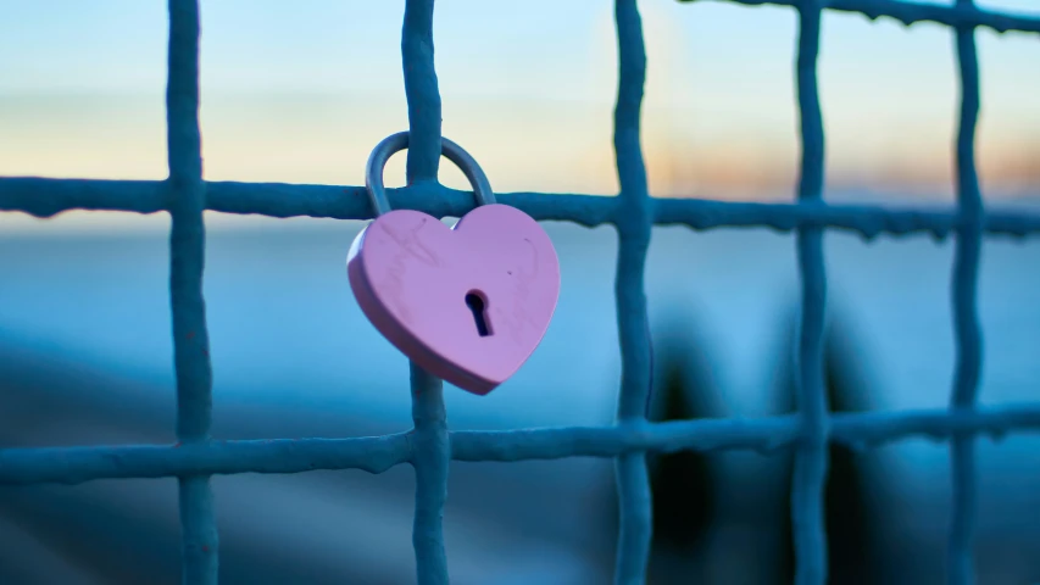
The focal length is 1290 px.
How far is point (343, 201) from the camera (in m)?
0.282
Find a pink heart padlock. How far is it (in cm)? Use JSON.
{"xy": [456, 279], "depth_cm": 27.1}
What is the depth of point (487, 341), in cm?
26.9
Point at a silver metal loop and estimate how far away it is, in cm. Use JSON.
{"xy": [445, 150], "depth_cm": 29.5}
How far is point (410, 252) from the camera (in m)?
0.266
